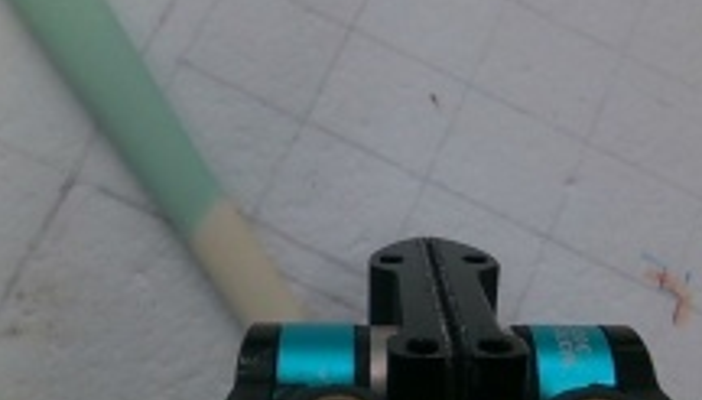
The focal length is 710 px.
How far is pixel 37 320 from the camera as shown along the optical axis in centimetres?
11.4

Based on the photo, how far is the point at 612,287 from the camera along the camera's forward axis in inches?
4.82

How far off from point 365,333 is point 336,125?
2.14 inches

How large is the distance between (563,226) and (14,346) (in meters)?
0.095

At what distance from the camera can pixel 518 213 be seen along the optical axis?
125mm

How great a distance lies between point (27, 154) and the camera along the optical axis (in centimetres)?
12.0

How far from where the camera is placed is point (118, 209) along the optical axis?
0.119 metres

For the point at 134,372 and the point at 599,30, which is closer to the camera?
the point at 134,372

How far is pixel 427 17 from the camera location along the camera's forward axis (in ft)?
0.437

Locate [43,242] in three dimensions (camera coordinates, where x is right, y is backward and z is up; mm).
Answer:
(-51, -117, -7)

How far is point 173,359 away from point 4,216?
1.46 inches

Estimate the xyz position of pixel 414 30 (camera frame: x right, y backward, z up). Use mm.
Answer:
(12, -132, 31)

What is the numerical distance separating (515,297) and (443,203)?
0.021 meters

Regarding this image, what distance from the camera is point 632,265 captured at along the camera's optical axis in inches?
4.87

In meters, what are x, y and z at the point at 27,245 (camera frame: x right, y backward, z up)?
(-0.053, -0.117, -0.008)

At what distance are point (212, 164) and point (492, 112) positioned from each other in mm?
51

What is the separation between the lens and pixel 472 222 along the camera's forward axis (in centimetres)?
12.4

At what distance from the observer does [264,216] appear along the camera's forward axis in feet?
0.397
